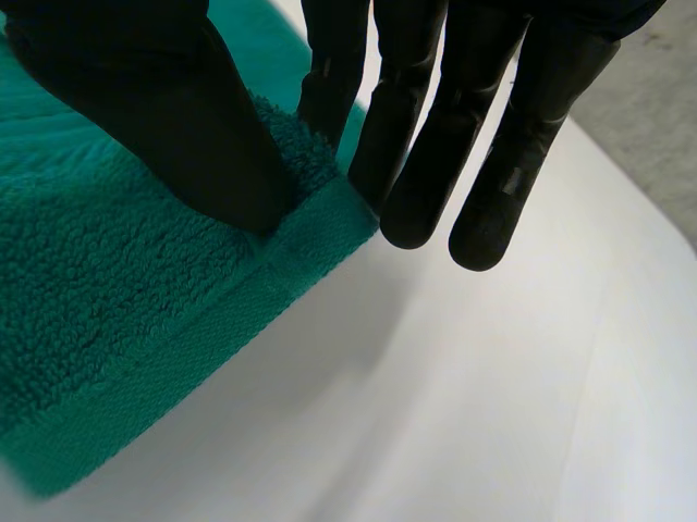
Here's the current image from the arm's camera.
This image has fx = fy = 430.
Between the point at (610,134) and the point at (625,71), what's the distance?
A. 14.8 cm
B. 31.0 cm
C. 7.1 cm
C
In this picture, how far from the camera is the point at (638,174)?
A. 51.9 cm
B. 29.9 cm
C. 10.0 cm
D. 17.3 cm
A
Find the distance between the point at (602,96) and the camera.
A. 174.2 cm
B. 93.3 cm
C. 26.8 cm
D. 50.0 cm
D
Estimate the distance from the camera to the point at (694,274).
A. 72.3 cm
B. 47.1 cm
B
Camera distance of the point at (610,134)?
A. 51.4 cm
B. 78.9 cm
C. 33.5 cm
A
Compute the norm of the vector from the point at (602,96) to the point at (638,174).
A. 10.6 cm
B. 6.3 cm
A
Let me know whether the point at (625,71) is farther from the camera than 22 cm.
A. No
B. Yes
B
